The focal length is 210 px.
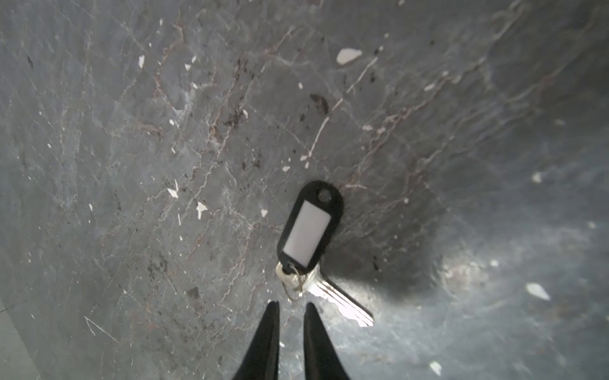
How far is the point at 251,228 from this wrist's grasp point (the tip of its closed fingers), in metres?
0.046

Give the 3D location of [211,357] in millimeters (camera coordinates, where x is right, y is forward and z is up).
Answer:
(-62, 162, -119)

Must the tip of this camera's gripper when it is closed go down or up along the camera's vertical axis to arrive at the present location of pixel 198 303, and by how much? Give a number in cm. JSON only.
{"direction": "down", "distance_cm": 2.6}

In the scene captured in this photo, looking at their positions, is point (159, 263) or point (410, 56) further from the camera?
point (159, 263)

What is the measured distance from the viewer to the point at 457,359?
91 mm

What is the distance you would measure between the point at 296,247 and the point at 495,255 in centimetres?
7.7

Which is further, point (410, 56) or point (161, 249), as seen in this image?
point (161, 249)

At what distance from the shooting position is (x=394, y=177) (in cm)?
8.6

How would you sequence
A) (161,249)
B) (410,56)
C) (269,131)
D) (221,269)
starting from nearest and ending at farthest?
(410,56) → (269,131) → (221,269) → (161,249)

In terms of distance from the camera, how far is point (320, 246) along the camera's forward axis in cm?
10.0

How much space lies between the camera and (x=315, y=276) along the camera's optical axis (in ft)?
0.360

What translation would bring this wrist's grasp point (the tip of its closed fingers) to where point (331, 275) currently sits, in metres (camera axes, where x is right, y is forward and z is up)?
(0.018, 0.011, 0.011)

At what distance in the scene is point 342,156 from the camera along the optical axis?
9.2 cm

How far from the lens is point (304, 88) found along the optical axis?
0.302 feet

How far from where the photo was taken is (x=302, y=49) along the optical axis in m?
0.089

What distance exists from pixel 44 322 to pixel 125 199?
0.342 metres

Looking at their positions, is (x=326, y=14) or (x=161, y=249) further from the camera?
(x=161, y=249)

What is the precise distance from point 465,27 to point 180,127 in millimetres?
135

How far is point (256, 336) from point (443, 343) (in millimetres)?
81

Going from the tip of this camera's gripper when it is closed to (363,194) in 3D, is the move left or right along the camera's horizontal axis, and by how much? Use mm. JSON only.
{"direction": "right", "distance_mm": 29}

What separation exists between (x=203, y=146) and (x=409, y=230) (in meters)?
0.111

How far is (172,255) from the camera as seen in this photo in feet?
0.507

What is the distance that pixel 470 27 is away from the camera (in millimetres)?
68

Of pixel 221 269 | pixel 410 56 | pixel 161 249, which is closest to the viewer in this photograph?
pixel 410 56

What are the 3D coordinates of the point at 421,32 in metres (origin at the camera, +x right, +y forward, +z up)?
(0.044, 0.073, 0.050)

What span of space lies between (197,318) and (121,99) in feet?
0.500

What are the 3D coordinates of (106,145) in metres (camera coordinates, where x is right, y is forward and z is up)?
(-0.138, 0.157, 0.031)
